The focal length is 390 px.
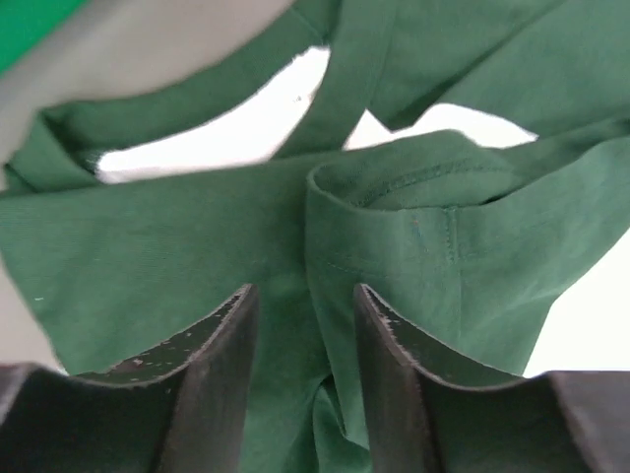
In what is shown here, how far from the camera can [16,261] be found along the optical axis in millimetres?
158

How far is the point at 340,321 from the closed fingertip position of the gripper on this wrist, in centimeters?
1.8

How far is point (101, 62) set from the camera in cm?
17.7

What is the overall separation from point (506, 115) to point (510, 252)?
0.212ft

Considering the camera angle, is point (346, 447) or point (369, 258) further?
point (346, 447)

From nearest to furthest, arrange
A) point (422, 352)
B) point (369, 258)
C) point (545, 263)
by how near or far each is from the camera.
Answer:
point (422, 352) → point (369, 258) → point (545, 263)

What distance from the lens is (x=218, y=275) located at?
152mm

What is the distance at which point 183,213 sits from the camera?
15.4cm

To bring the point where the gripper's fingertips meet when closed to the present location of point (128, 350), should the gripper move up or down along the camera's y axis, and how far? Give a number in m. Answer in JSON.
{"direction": "down", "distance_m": 0.023}

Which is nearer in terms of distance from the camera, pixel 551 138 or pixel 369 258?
pixel 369 258

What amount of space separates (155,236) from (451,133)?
13.1 centimetres

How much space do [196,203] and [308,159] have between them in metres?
0.050

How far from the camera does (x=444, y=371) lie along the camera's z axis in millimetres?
72

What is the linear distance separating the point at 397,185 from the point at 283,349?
0.267 ft

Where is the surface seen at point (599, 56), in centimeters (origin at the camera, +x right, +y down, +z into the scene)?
(12.3, -7.9, 16.5)

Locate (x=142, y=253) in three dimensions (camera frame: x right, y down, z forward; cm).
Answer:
(-6.9, 0.6, 15.4)

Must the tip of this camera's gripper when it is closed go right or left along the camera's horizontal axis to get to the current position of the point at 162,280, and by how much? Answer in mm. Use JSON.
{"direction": "left", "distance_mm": 57}

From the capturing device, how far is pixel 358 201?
157mm

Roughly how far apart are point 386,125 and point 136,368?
15.1 cm

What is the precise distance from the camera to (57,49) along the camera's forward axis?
0.175 meters

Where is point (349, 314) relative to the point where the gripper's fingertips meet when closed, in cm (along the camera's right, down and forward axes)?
(1.7, 0.9, 0.0)

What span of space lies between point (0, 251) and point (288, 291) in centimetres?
12.1

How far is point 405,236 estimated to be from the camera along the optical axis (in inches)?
5.52

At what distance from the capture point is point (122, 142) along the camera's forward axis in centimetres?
17.4

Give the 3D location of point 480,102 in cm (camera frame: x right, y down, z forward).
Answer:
(7.4, -6.1, 17.0)

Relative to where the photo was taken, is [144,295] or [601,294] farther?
[601,294]

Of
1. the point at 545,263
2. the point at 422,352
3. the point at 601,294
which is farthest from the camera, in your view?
the point at 601,294
